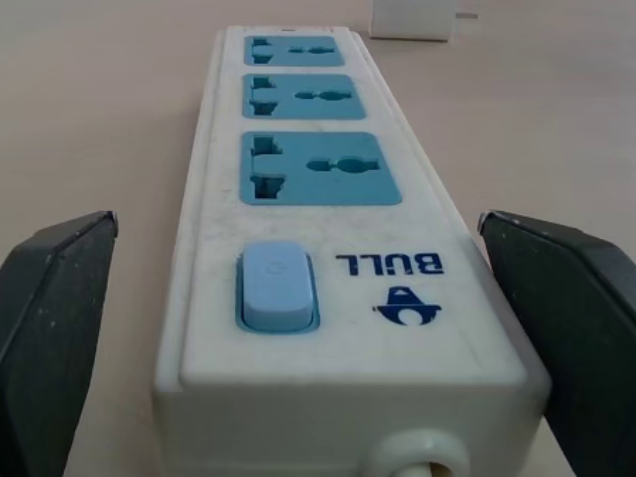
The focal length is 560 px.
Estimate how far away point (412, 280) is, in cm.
9.3
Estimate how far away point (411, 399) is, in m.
0.08
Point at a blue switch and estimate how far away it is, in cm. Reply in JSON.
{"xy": [276, 288], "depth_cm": 8.7}
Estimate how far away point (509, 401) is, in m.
0.08
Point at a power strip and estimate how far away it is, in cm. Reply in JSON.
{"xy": [346, 347], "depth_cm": 8.1}
